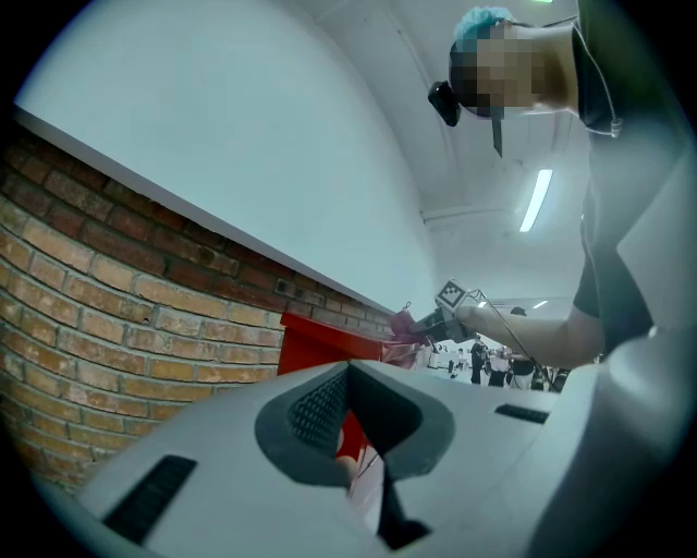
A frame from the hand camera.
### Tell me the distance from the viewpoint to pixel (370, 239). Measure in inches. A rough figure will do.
31 inches

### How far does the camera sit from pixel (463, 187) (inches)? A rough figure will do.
70 inches

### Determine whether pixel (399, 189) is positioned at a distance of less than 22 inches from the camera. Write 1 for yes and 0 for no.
0

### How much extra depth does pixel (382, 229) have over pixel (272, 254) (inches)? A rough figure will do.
20 inches

